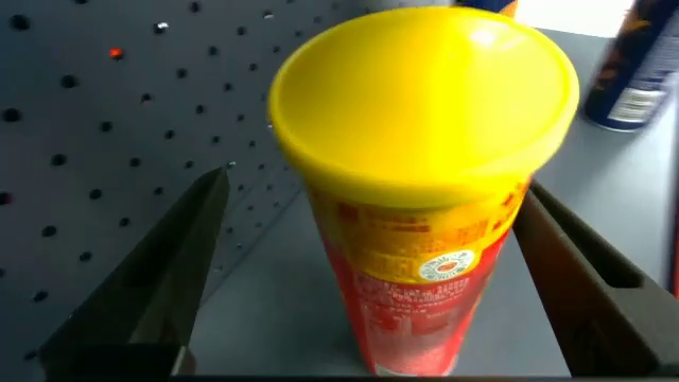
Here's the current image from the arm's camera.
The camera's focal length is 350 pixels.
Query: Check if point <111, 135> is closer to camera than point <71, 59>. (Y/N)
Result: N
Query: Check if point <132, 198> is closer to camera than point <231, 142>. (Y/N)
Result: Y
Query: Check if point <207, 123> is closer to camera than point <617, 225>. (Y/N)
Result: Y
